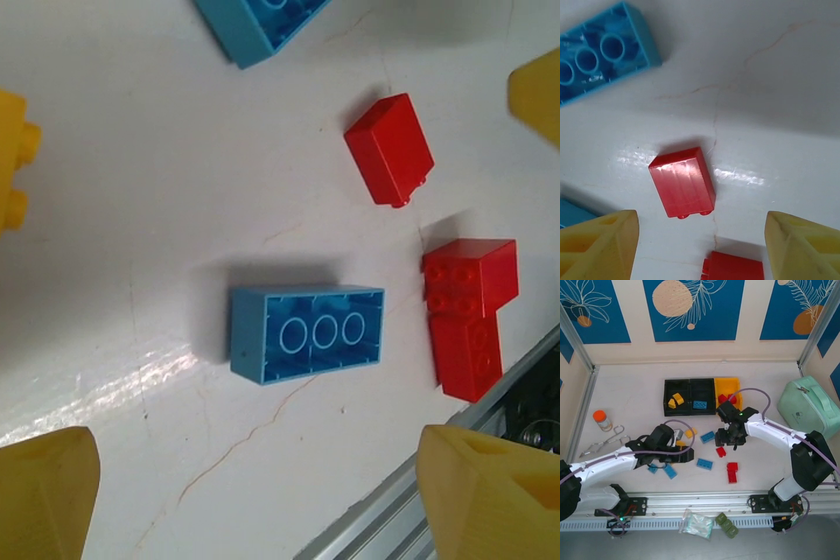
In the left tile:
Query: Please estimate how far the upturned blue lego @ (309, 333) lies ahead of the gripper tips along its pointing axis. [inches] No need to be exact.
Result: roughly 3 inches
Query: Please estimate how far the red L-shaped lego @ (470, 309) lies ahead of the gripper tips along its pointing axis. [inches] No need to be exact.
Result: roughly 5 inches
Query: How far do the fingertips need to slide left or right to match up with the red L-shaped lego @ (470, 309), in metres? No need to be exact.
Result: right: 0.11 metres
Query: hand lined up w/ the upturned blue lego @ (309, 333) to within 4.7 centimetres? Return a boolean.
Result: true
